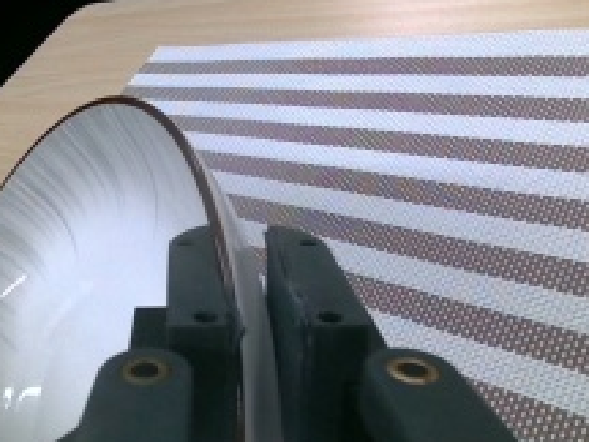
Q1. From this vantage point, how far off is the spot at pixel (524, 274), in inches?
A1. 8

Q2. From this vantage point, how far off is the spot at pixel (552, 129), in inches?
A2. 9

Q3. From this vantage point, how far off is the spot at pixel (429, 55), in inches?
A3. 11

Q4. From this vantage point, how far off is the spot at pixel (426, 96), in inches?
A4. 10

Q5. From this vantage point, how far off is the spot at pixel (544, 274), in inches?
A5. 7

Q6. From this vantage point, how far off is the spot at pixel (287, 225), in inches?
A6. 9

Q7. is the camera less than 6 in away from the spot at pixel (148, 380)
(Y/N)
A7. Y.

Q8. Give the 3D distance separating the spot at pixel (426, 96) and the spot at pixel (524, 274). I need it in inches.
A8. 4

